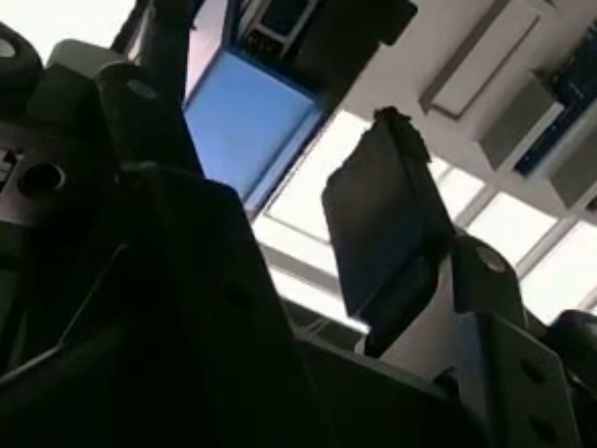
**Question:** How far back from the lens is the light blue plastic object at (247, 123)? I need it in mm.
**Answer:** Roughly 145 millimeters

